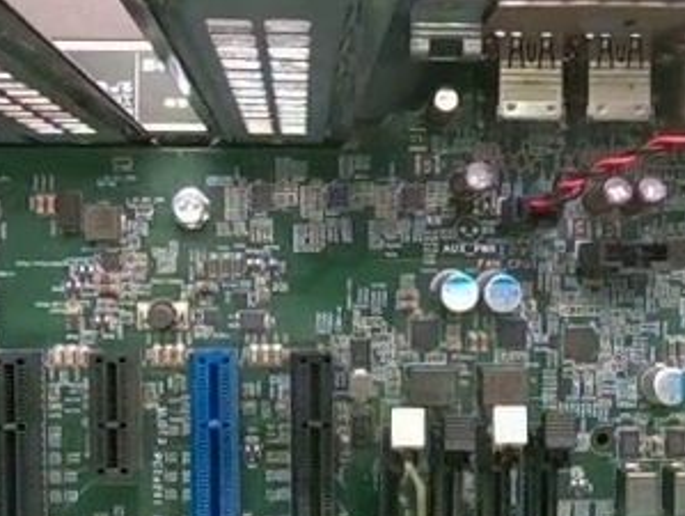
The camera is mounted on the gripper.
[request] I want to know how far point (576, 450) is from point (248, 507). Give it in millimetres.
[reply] 72
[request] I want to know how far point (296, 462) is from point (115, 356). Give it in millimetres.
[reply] 43
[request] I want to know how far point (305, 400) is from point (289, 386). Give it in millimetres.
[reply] 7
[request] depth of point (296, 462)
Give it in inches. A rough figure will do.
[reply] 7
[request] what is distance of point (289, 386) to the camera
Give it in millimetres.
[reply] 191
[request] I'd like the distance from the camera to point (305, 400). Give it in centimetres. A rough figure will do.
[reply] 19
